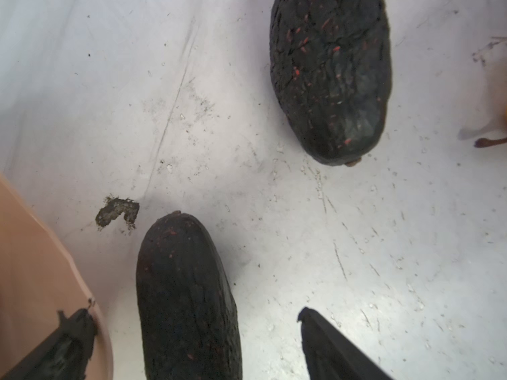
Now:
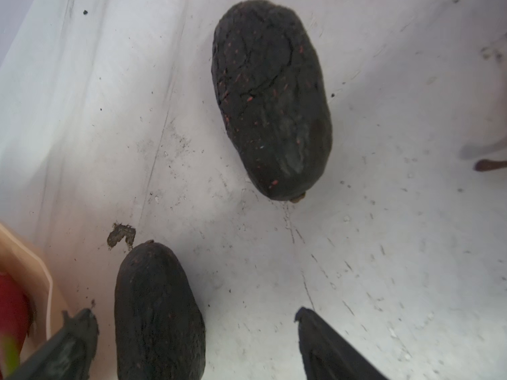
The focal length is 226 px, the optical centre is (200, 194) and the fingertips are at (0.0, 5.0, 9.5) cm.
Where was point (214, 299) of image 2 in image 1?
[241, 276]
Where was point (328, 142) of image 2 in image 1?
[385, 111]
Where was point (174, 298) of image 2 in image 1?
[218, 274]
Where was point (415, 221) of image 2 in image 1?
[427, 190]
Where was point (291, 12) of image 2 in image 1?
out of view
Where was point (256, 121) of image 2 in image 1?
[338, 74]
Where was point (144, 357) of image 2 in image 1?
[198, 344]
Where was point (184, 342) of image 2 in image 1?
[233, 323]
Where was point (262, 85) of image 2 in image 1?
[353, 36]
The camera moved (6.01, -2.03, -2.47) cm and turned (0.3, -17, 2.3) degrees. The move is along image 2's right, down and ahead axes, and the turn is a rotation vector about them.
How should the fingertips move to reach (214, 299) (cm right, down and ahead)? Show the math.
In image 1: (241, 276)
Lens distortion: small
Without the rotation = (241, 276) rotated by (-0.3, 17, -2.3) degrees = (321, 283)
Shift in x = 321 - 214 = 107 px
Pixels from centre = 321 - 200 = 121 px
Depth = (focal length × move right - pixels from centre × move ahead) / shift = (226 × 6.01 - 121 × (-2.47)) / 107 = (1358.26 - (-298.87)) / 107 = 1657.13 / 107 = 15.5 cm
Right of the camera ≈ 1.0 cm
Down from the camera ≈ 6.7 cm
From the fingertips = (right, down, depth) - fingertips = (1.0, 6.7, 15.5) - (0.0, 5.0, 9.5) = (1.0, 1.7, 6.0) cm
Is that point where the fingertips would close? no
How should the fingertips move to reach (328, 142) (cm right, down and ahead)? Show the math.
In image 1: (385, 111)
Lens distortion: small
Without the rotation = (385, 111) rotated by (-0.3, 17, -2.3) degrees = (532, 68)
Shift in x = 532 - 328 = 204 px
Pixels from centre = 532 - 200 = 332 px
Depth = (focal length × move right - pixels from centre × move ahead) / shift = (226 × 6.01 - 332 × (-2.47)) / 204 = (1358.26 - (-820.04)) / 204 = 2178.3 / 204 = 10.7 cm
Right of the camera ≈ 6.1 cm
Down from the camera ≈ -2.3 cm
From the fingertips = (right, down, depth) - fingertips = (6.1, -2.3, 10.7) - (0.0, 5.0, 9.5) = (6.1, -7.3, 1.2) cm
Is that point where the fingertips would close? no
